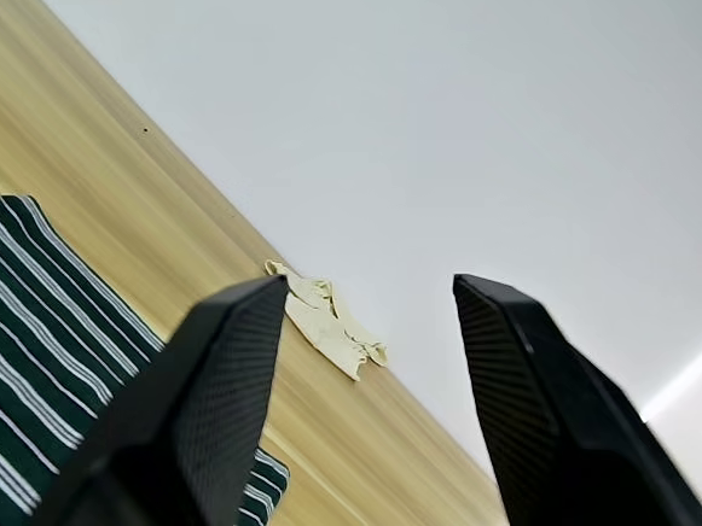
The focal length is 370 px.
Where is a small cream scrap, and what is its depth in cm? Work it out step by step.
Location: (325, 320)
Edge pixels: (276, 261), (363, 363)
Size in pixels = sqrt((363 - 276)**2 + (363 - 261)**2) = 134 px
Actual size ~ 22.1 cm
Distance from the camera = focal length * actual size / size in pixels = 370 * 22.1 / 134 = 61.0 cm
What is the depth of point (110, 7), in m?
0.547
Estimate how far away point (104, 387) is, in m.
0.228
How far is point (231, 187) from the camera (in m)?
0.614
